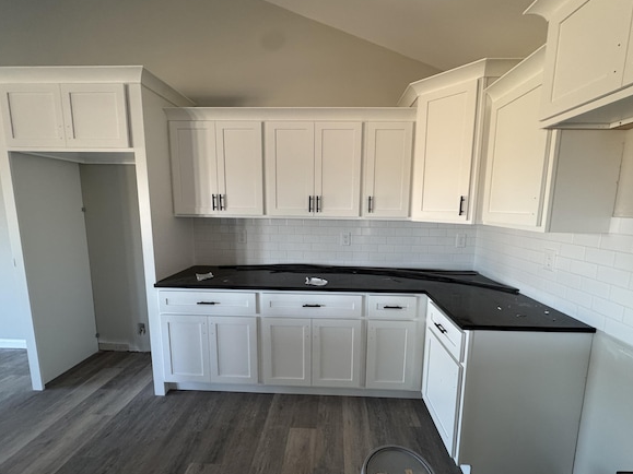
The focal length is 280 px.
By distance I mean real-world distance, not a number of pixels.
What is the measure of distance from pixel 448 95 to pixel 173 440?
310 centimetres

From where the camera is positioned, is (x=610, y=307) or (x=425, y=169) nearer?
(x=610, y=307)

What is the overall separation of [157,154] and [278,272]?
1400 mm

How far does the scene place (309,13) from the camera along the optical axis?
261 centimetres

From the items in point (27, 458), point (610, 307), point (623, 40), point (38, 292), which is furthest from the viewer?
point (38, 292)

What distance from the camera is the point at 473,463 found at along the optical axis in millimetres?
1553

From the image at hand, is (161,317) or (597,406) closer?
(597,406)

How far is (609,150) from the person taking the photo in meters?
1.34

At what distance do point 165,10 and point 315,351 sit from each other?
3.35 metres

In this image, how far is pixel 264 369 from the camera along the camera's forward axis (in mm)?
2308

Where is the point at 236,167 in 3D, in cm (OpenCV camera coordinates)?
(-69, -60, 252)

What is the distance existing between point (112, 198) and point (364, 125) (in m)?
2.56

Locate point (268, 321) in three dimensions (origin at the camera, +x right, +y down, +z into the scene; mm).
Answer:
(-384, 689, 2277)

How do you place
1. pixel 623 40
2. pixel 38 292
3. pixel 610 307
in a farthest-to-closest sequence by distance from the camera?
pixel 38 292
pixel 610 307
pixel 623 40

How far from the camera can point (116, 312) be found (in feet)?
9.98

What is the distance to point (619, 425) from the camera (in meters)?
1.25

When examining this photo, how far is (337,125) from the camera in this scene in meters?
2.41

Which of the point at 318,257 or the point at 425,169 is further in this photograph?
the point at 318,257

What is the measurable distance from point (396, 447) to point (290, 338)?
1323 mm

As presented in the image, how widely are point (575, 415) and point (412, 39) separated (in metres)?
2.88

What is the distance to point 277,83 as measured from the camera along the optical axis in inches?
109

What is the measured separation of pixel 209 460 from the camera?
1.75 metres

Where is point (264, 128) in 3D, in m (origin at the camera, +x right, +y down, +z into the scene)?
(-0.44, -0.93, 2.47)
